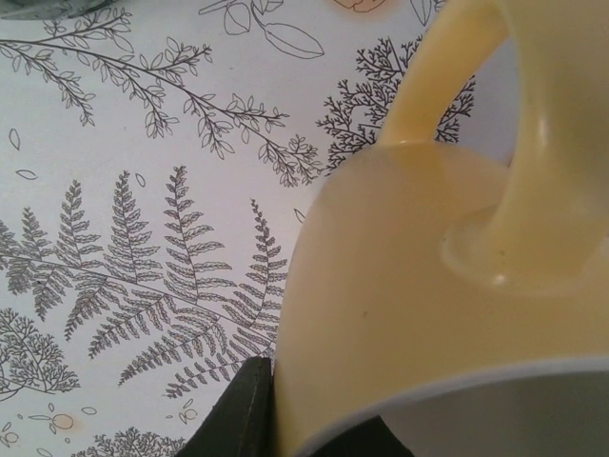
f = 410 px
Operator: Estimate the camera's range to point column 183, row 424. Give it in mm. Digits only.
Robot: 188
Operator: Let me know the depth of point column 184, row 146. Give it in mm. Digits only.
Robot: 141
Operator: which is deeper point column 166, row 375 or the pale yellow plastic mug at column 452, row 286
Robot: point column 166, row 375
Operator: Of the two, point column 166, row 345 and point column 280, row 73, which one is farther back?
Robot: point column 166, row 345
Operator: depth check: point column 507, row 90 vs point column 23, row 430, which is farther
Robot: point column 23, row 430
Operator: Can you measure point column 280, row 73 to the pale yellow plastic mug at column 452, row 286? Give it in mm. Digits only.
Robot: 96
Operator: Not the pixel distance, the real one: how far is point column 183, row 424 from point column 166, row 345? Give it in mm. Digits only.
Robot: 46
